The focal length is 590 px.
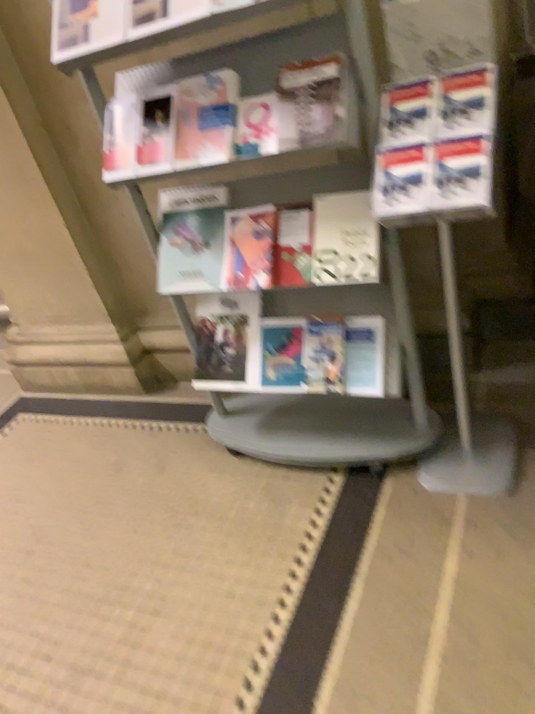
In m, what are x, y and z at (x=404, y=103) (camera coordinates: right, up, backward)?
(0.28, 0.50, -1.21)

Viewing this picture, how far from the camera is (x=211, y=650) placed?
1363mm

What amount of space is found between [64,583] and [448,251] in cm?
137

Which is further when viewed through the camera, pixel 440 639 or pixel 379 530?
pixel 379 530

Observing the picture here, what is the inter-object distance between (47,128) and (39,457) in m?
1.21

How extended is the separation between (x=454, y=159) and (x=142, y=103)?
77cm

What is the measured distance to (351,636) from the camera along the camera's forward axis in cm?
130

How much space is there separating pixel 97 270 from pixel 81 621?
125 centimetres

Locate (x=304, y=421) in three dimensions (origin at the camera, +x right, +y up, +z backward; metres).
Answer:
(0.12, -0.23, -1.90)

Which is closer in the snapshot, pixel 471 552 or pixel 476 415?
pixel 471 552

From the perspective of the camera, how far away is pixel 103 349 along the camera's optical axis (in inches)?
94.1

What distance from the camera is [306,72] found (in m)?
1.25

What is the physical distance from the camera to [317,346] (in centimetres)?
162

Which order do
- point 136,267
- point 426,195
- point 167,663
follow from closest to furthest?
point 426,195, point 167,663, point 136,267

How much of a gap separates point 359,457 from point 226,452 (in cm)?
49

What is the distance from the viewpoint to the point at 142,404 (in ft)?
7.80

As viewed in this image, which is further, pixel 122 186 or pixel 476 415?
pixel 122 186

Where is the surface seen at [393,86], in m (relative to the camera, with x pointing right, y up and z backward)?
(0.27, 0.55, -1.24)

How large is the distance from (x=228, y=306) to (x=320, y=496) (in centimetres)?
61

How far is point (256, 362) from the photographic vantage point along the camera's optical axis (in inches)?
66.2

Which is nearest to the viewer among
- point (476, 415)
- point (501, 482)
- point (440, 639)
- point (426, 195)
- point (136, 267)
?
point (426, 195)

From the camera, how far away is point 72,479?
6.84 ft

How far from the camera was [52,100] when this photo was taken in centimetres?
197
